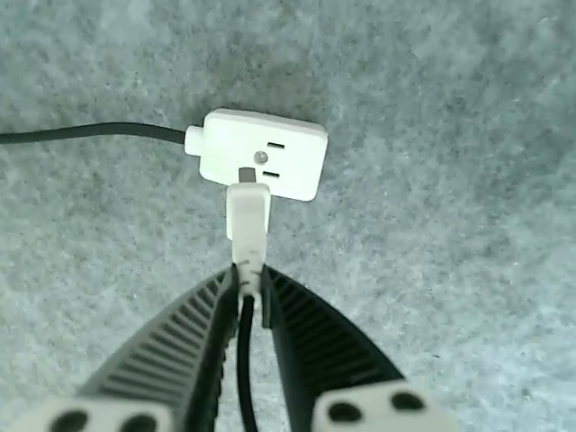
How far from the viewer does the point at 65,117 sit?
6.01 inches

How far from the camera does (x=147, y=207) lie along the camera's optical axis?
0.557ft

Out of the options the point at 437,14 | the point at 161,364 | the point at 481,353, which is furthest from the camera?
the point at 481,353

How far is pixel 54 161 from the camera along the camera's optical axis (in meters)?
0.16

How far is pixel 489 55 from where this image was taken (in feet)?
0.49

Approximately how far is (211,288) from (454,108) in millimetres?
114

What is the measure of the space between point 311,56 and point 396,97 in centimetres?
3.6

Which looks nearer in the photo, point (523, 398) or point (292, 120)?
point (292, 120)

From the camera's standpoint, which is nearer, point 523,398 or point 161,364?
point 161,364

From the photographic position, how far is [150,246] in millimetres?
178

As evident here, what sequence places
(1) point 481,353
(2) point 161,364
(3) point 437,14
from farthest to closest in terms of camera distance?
(1) point 481,353 > (3) point 437,14 > (2) point 161,364

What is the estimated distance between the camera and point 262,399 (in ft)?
0.73

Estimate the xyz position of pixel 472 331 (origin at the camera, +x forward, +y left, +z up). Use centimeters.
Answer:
(20.7, -9.7, -6.0)

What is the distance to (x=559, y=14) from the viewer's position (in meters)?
0.15

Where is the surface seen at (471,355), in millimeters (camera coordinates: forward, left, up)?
(214, -100, -74)

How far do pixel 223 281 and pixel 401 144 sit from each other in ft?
0.30

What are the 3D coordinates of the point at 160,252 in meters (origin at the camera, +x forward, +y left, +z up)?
(0.180, 0.052, -0.017)

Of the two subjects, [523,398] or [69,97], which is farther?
[523,398]

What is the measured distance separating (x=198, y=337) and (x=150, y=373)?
14 mm

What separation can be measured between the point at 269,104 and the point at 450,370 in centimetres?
16.9

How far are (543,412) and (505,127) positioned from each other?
17.9 centimetres

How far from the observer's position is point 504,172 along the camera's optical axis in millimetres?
170

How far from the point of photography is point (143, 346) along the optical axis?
3.66 inches
